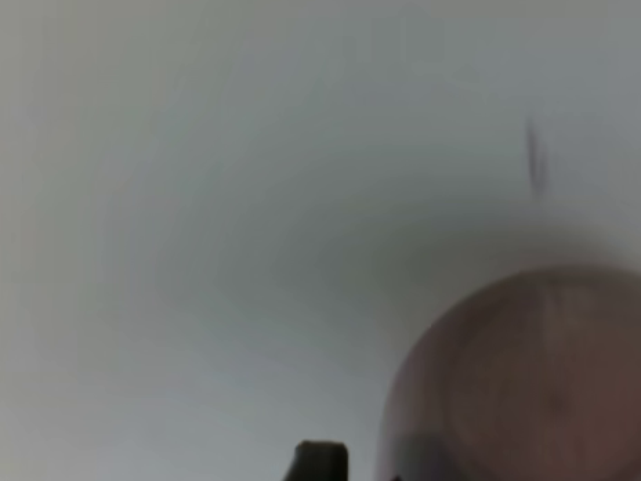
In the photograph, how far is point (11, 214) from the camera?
0.152 metres

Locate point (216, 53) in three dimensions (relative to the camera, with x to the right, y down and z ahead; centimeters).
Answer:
(-1.7, -3.1, 14.3)

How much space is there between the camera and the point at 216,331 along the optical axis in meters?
0.157

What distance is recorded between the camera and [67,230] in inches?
6.00

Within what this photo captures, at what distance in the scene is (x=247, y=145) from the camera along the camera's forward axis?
0.483 ft

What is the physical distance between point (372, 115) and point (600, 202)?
43 millimetres

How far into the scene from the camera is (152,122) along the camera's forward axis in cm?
14.6

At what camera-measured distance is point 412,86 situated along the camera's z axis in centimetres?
14.3

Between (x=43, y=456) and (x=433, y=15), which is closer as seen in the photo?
(x=433, y=15)

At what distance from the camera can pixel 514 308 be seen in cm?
15.5

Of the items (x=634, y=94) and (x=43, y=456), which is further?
(x=43, y=456)

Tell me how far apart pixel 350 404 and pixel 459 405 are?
21 millimetres

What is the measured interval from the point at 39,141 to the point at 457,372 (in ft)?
0.282

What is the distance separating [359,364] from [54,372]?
2.27 inches

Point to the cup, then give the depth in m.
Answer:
(564, 401), 0.157 m

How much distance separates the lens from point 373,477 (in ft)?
0.539

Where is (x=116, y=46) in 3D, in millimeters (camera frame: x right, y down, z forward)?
(-34, -32, 143)
